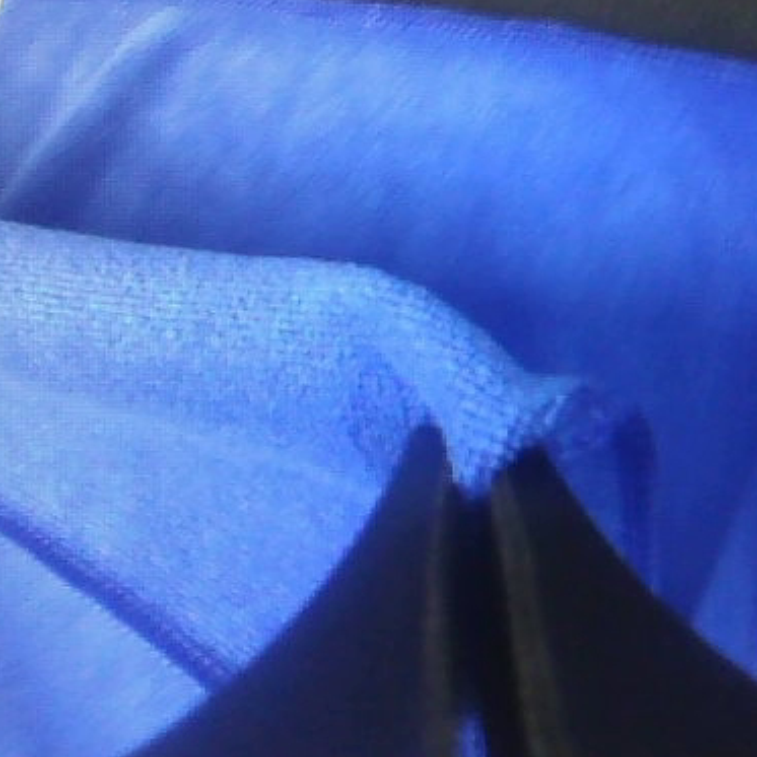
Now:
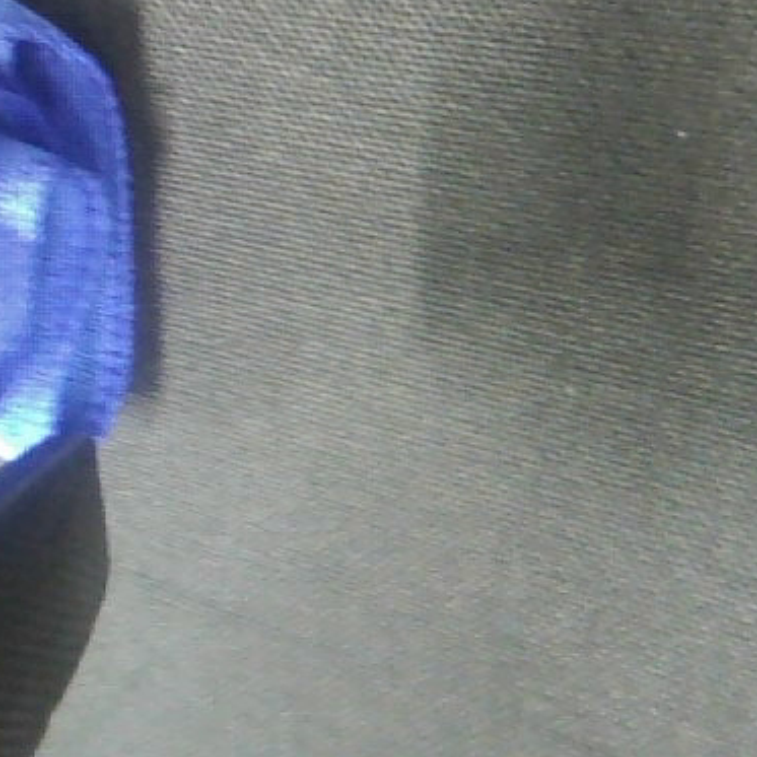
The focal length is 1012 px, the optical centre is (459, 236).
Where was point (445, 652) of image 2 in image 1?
out of view
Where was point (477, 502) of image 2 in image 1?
out of view
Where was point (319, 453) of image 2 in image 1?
out of view
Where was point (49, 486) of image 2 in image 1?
on the gripper
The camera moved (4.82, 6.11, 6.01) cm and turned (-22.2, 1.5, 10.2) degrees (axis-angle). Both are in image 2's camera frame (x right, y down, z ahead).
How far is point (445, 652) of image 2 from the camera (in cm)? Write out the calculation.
In image 1: out of view, so can't triangulate
Estimated depth ≈ 19.4 cm
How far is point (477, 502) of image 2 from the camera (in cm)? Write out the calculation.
In image 1: out of view, so can't triangulate
Estimated depth ≈ 18.3 cm
